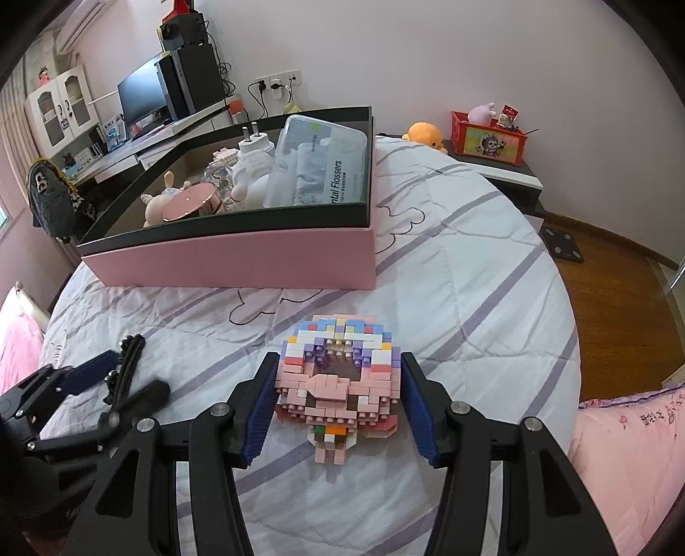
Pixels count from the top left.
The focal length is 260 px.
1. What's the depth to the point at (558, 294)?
13.7 centimeters
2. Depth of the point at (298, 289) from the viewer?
16.5 centimeters
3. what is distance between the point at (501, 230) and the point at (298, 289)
16.3 centimeters
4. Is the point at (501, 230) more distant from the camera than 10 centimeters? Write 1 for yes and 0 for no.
1
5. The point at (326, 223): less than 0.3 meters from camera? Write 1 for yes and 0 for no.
1
